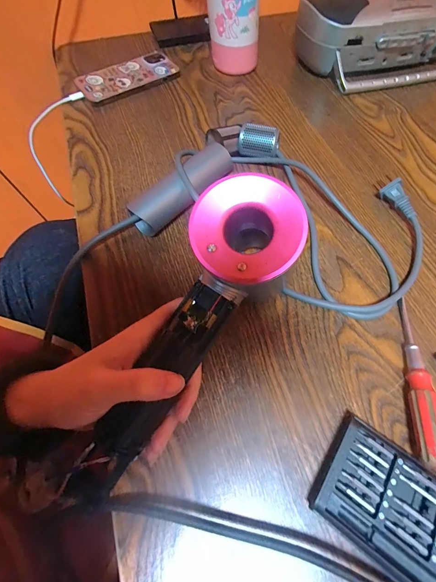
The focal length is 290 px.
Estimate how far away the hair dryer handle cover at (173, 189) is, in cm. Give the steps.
Endpoints: (135, 224), (228, 152)
Physical size: about 12.6 cm
Apparent size = sqrt((228 - 135)^2 + (224 - 152)^2) = 118 px
Distance = focal length * physical size / apparent size = 290 * 12.6 / 118 = 31.0 cm
